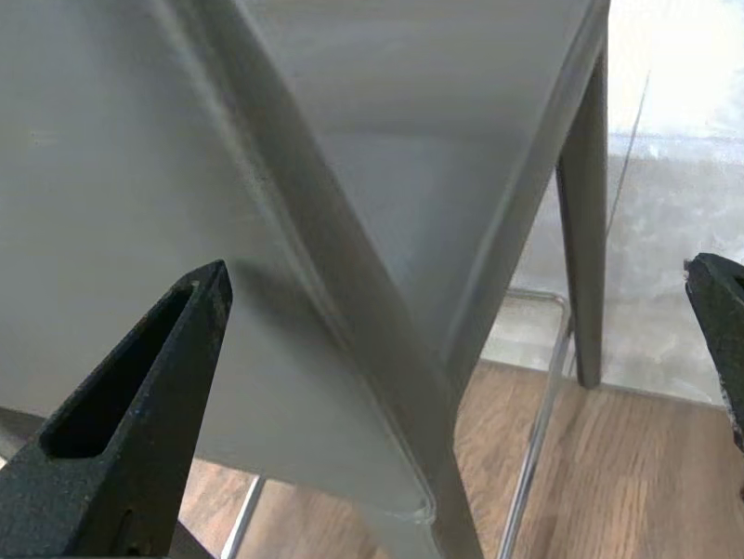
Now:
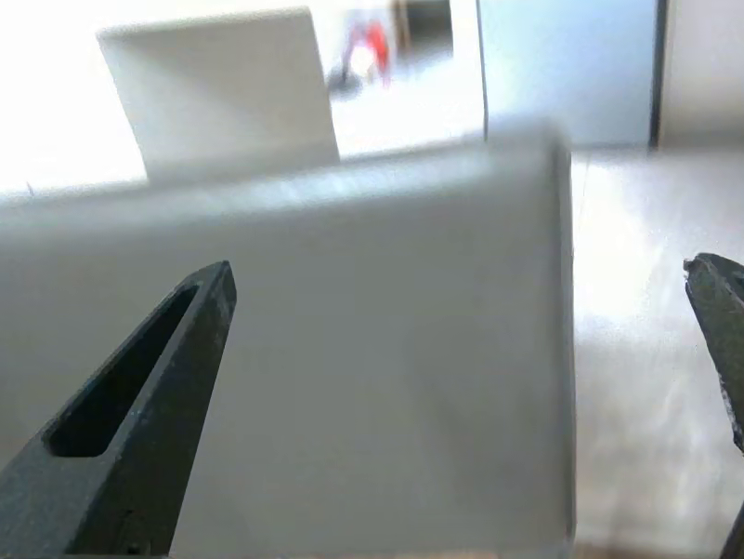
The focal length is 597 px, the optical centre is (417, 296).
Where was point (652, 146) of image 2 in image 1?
out of view
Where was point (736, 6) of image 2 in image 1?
out of view
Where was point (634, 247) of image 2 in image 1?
[731, 46]
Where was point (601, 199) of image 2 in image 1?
out of view
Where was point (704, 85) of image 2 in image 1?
out of view
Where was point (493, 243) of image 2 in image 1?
out of view
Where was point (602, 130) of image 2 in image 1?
out of view
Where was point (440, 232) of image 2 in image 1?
out of view
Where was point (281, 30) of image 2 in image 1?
out of view
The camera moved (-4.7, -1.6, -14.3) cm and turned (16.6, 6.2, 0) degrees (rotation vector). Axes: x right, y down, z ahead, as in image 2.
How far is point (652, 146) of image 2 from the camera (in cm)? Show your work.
Same point in image 1: out of view, so can't triangulate
Estimated depth ≈ 219.1 cm
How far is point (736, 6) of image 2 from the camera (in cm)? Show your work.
Same point in image 1: out of view, so can't triangulate
Estimated depth ≈ 196.5 cm
